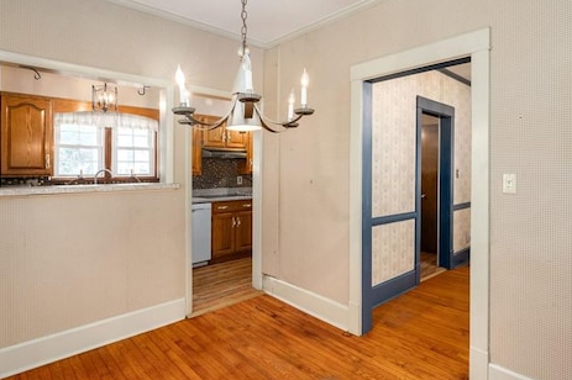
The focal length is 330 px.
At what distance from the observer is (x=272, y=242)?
3796mm

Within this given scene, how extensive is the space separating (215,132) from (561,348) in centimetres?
482

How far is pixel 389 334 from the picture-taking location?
291cm

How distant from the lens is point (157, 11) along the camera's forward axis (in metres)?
2.88

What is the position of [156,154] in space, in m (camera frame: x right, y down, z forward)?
(-2.18, -0.62, 5.61)

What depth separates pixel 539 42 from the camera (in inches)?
70.6

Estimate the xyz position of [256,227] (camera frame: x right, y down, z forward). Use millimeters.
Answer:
(-339, 432, 3950)

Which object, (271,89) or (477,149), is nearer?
(477,149)

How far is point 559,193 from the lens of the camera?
1792 millimetres

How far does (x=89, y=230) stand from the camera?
2.74 metres

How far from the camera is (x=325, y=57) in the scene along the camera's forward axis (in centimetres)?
304

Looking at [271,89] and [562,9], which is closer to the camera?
[562,9]

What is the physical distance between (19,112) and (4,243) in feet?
9.01

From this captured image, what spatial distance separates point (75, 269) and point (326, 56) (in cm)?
280

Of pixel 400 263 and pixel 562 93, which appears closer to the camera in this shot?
pixel 562 93

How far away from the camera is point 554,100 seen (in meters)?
1.77

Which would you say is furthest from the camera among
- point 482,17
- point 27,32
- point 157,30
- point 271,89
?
point 271,89

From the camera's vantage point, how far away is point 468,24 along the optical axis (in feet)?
6.77

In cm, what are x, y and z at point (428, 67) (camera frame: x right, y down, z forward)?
(108, -93, 235)

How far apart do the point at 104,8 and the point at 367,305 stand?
3372 mm

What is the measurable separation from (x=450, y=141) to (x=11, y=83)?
19.4ft

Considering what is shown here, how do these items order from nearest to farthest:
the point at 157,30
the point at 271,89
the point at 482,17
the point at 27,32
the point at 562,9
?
1. the point at 562,9
2. the point at 482,17
3. the point at 27,32
4. the point at 157,30
5. the point at 271,89

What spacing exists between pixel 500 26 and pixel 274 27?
6.67 ft
